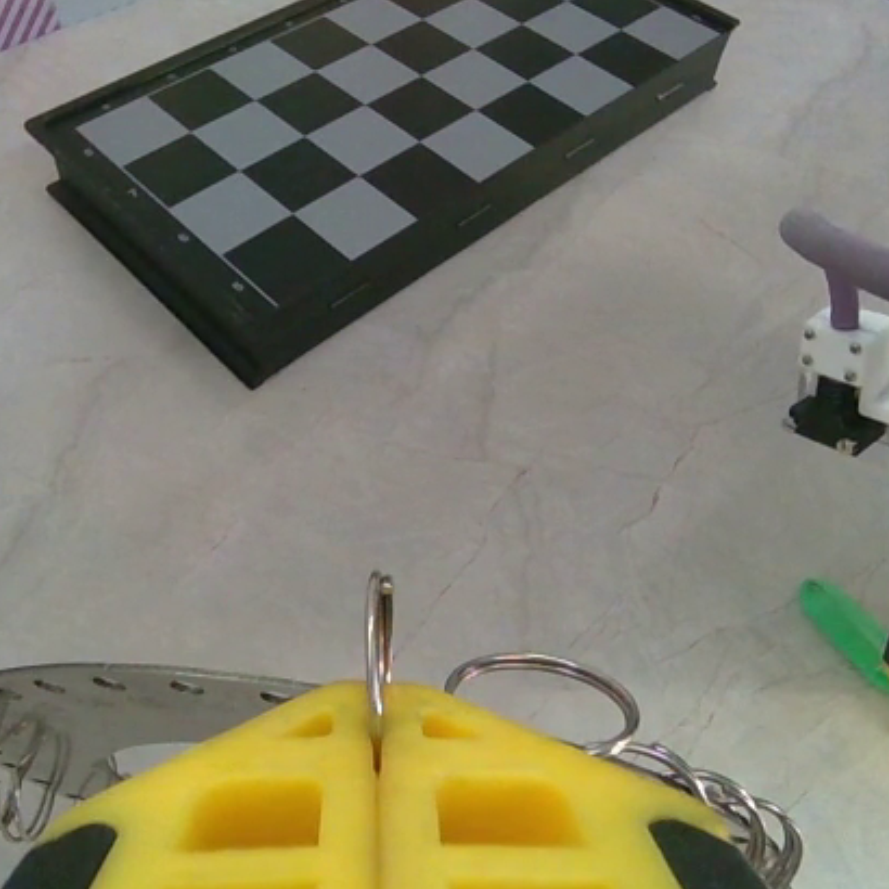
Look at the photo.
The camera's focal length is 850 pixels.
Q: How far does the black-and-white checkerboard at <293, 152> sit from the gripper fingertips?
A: 35.5 centimetres
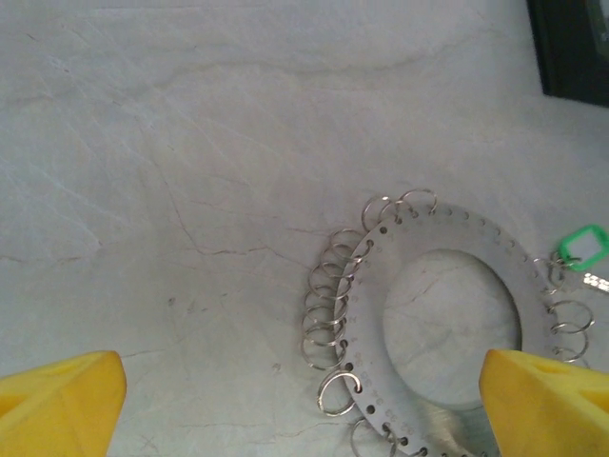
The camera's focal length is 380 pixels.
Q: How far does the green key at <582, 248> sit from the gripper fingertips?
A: 24.5 centimetres
